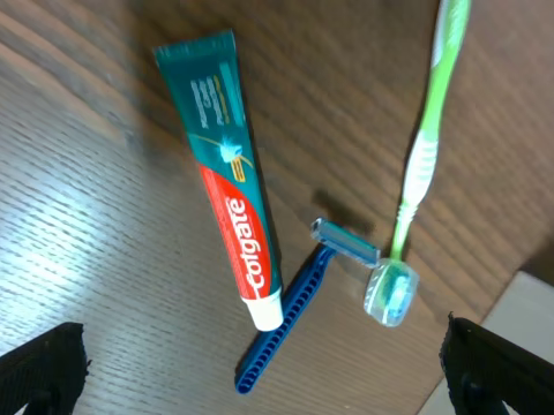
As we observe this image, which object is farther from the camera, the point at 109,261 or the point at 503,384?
the point at 109,261

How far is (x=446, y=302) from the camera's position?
0.830 ft

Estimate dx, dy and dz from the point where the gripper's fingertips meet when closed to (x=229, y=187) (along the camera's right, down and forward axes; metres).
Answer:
(-0.016, -0.043, 0.075)

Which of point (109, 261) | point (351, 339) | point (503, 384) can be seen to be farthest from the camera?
point (351, 339)

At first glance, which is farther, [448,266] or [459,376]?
[448,266]

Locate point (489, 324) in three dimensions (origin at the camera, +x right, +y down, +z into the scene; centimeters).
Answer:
(14.4, 8.0, 26.1)

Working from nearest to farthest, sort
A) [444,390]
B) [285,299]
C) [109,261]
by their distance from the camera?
[109,261] → [285,299] → [444,390]

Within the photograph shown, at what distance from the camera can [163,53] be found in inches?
6.12

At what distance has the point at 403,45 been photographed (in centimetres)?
19.1

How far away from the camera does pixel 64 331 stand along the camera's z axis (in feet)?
0.29

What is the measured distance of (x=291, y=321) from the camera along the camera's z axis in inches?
8.33

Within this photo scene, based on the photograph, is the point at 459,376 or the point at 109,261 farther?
the point at 109,261

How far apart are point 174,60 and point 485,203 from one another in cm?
19.9

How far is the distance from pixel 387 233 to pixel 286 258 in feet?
0.20

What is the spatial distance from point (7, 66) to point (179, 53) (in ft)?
0.23

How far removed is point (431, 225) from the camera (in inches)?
9.06

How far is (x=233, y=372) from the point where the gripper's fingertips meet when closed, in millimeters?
146

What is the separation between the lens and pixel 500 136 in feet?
0.74

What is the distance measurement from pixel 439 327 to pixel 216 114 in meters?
0.21

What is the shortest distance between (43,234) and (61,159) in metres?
0.04

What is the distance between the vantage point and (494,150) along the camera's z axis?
0.743 feet

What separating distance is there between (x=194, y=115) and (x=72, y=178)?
63 mm

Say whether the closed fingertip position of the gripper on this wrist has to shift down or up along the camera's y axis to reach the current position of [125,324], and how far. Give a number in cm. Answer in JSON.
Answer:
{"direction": "down", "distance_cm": 2.8}

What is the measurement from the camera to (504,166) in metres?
0.23

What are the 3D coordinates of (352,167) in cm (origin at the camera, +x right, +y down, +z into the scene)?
(4.0, -2.1, 20.4)

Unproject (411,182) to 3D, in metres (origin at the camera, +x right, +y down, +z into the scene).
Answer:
(0.071, -0.013, 0.204)

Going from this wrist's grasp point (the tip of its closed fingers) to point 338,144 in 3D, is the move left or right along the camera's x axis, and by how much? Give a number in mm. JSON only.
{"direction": "right", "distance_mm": 38}
